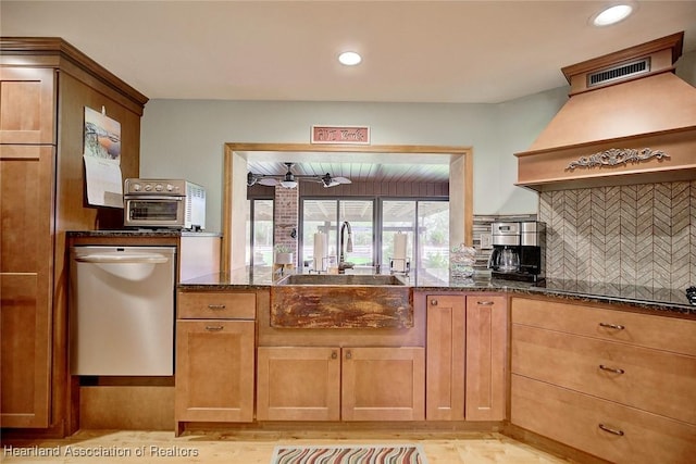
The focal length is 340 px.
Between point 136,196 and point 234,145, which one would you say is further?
point 234,145

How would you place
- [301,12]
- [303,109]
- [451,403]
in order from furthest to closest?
[303,109], [451,403], [301,12]

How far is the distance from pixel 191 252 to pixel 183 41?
1224 mm

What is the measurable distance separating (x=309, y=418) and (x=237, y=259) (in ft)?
4.62

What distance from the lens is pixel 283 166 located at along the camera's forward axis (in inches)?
196

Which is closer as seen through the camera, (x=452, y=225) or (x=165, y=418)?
(x=165, y=418)

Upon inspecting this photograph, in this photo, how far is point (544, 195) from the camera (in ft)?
8.05

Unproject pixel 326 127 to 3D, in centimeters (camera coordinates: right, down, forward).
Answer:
(-17, -83, 268)

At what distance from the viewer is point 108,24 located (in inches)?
69.0

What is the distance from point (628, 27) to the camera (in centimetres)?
173

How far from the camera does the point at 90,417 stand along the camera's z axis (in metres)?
2.04

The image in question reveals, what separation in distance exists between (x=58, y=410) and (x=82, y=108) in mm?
1765

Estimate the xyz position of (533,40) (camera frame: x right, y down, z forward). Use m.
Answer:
(1.01, -1.05, 1.85)

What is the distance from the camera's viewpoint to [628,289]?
74.7 inches

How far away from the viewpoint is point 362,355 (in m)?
1.96

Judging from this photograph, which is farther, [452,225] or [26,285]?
[452,225]

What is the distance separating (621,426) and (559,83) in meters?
2.09

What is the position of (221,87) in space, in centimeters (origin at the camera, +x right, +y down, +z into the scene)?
(-92, -105, 245)

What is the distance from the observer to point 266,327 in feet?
6.46

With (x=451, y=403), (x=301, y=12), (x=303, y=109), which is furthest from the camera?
(x=303, y=109)

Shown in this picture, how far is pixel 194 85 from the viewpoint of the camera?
7.94ft

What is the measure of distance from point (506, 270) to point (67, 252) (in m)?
2.73

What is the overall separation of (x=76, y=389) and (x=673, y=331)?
3136 millimetres
